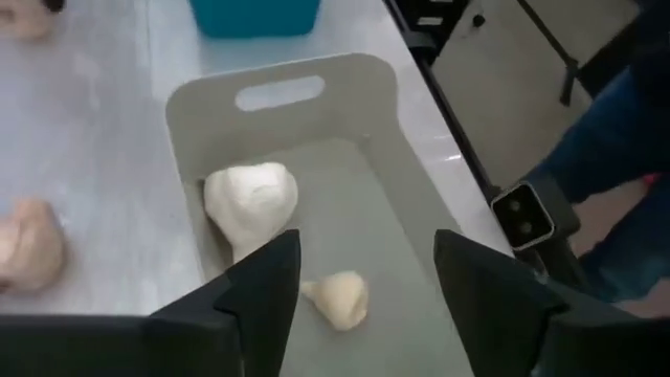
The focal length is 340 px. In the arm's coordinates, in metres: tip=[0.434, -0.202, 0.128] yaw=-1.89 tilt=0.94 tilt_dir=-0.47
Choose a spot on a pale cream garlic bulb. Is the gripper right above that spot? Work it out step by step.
Pale cream garlic bulb: at (336, 293)
Spot straight below the gripper: (316, 326)
Error right in the image ~ 0.009 m
Error up in the image ~ 0.015 m
Image right, in the arm's axes = (cos(yaw), sin(yaw)) = (cos(-1.89), sin(-1.89)) = (-0.314, -0.949)
Image up, in the arm's axes = (-sin(yaw), cos(yaw)) = (0.949, -0.314)
Move = error right * image right + error up * image up = 0.009 * (-0.314, -0.949) + 0.015 * (0.949, -0.314) = (0.011, -0.013) m
Goal = tip + move = (0.434, -0.202) + (0.011, -0.013) = (0.445, -0.215) m
Distance to move = sqrt(0.011**2 + (-0.013)**2) = 0.017 m
Lined up (within 0.02 m)? 0.017 < 0.02, so yes
